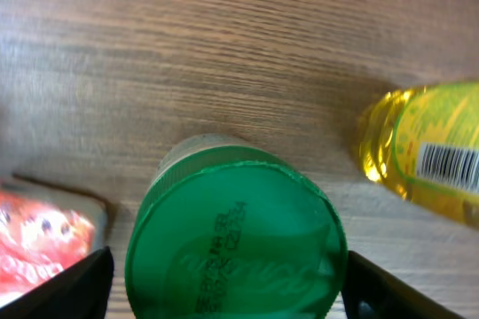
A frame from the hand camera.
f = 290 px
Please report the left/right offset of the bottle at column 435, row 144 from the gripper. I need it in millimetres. right by 89
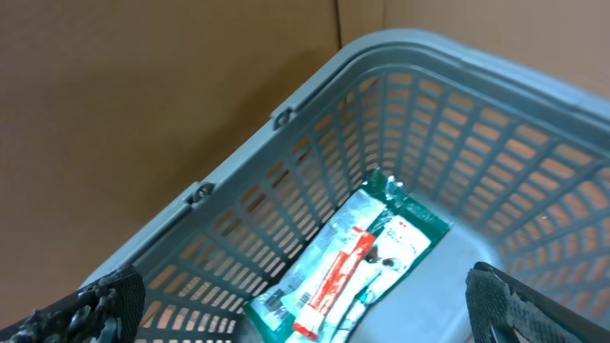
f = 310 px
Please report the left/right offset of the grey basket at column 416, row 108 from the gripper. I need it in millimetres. right by 127
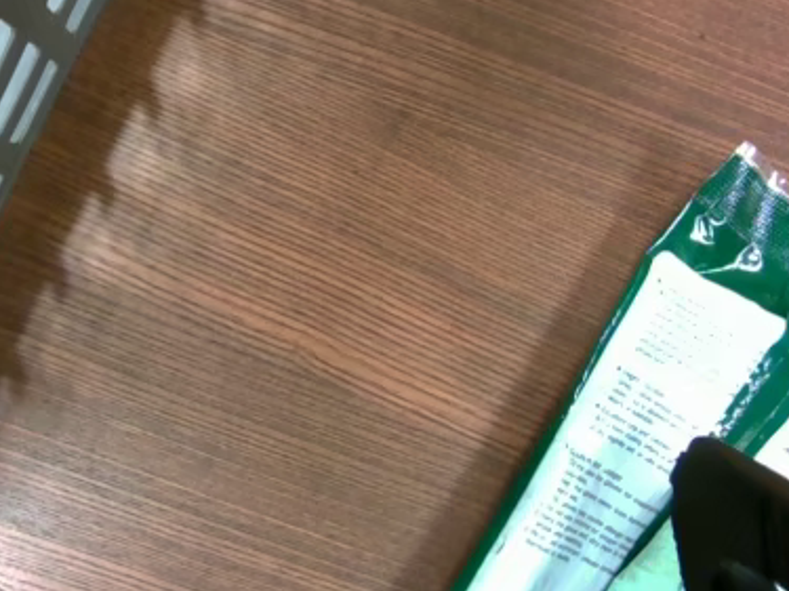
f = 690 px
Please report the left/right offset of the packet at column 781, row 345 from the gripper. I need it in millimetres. right by 167
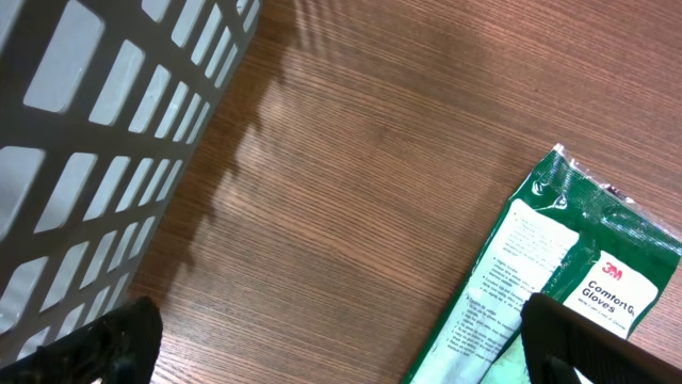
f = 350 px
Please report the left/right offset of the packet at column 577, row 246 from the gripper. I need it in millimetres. right by 168
